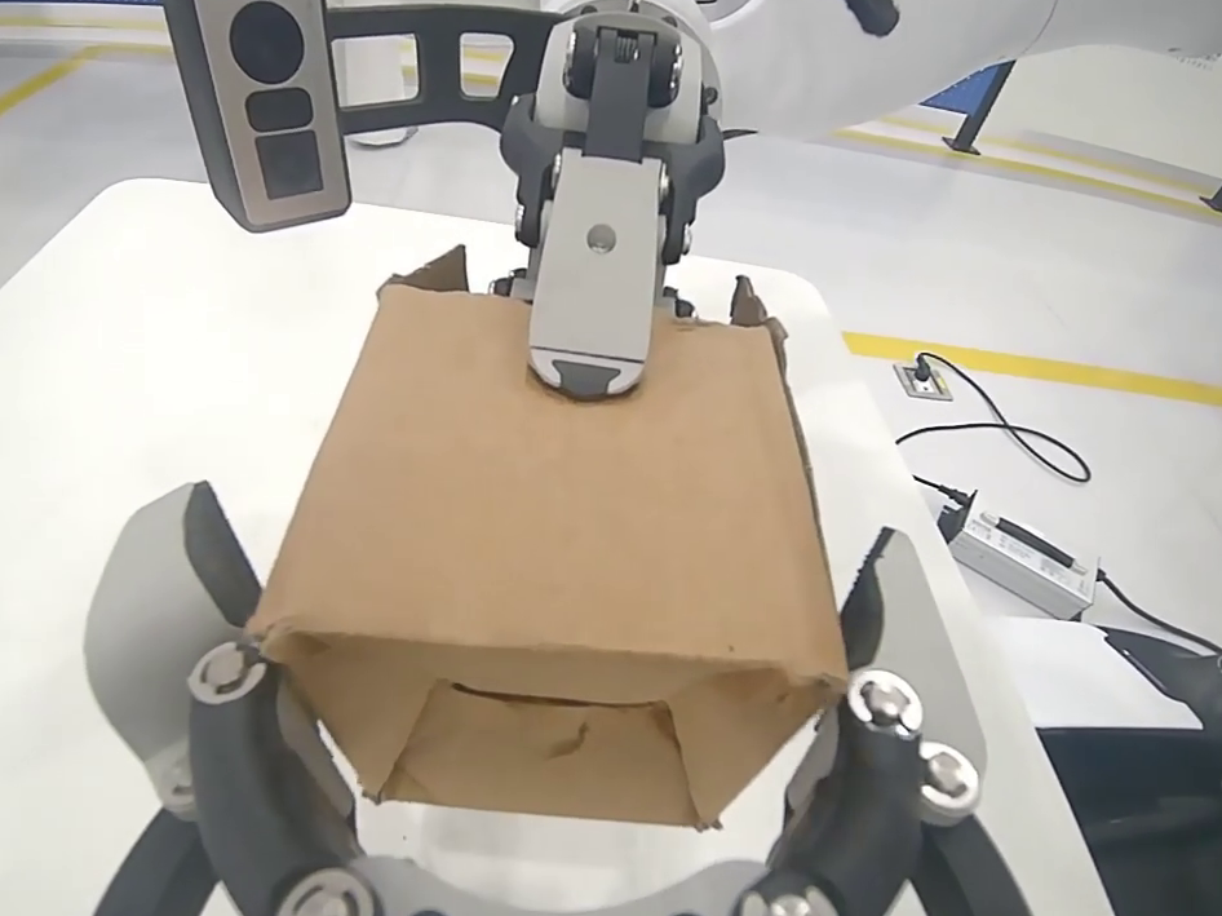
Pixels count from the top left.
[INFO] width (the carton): 3.2 inches
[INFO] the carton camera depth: 3.7 inches
